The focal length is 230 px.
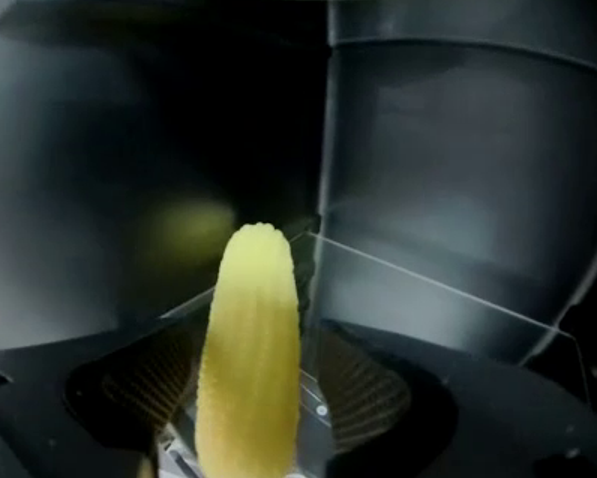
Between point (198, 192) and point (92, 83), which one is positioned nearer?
point (92, 83)

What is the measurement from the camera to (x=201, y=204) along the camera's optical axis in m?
0.148

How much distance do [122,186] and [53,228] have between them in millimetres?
44

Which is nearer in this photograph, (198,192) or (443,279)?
(198,192)

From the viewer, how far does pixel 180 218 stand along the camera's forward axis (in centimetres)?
13.8

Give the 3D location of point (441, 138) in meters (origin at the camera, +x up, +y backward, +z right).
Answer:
(0.084, -0.178, 0.130)

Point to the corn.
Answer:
(248,355)

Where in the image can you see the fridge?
(482, 177)

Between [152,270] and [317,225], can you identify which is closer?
[152,270]

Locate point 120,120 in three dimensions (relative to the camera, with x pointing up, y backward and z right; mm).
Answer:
(60, -84, -89)

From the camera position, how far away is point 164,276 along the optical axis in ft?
0.469

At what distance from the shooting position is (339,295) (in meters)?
0.299

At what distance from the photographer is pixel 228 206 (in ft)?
0.555

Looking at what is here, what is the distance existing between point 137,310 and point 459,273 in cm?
28.3

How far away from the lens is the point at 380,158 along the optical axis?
21.3cm

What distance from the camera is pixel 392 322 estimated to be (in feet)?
0.887

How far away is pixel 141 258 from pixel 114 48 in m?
0.123

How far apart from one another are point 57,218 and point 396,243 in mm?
275

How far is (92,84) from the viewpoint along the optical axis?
64 millimetres
